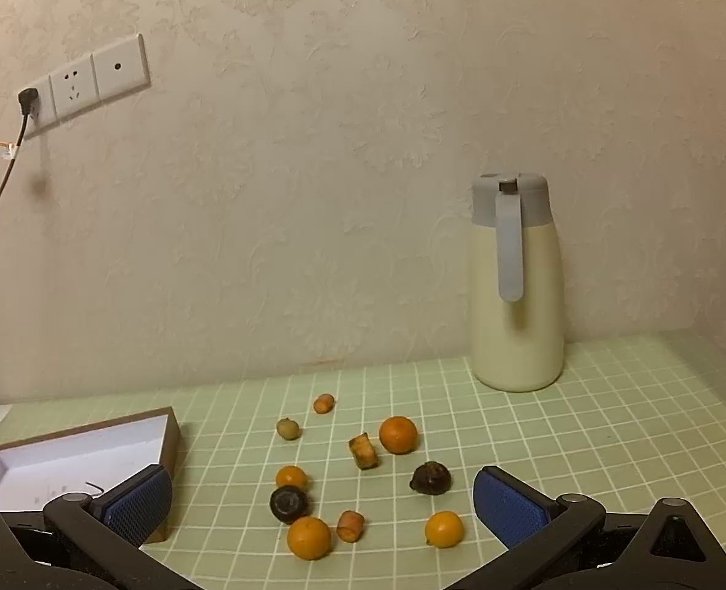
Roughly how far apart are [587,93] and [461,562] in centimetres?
62.2

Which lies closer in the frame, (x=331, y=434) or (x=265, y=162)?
(x=331, y=434)

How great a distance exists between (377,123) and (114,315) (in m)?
0.517

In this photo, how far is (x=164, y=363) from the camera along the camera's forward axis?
2.370 feet

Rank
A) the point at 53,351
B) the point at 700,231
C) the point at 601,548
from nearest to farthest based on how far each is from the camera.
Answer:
the point at 601,548 → the point at 700,231 → the point at 53,351

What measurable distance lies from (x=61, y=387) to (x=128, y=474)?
37.8 cm

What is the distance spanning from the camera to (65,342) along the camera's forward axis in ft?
2.340

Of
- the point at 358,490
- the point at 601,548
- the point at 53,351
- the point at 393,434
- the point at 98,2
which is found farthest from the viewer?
the point at 53,351

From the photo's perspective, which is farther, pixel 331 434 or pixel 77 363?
pixel 77 363

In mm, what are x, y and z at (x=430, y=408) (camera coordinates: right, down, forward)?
(86, 142, 569)

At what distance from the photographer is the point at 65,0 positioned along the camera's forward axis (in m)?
0.518

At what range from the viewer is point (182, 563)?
0.362 m

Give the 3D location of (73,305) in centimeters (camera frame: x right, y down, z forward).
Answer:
(-50.0, 0.5, 69.1)

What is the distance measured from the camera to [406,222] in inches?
25.45

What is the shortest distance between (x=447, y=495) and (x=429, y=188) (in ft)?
1.321

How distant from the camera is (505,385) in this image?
1.882ft

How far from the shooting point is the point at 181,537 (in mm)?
398

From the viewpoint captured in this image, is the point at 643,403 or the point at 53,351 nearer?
the point at 643,403

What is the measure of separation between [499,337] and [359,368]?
228 millimetres

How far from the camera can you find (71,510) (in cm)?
7.2

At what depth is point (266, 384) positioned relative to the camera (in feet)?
2.226

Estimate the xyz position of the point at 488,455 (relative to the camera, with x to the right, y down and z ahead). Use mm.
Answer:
(140, 170, 469)

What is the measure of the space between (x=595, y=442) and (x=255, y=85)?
2.042 feet
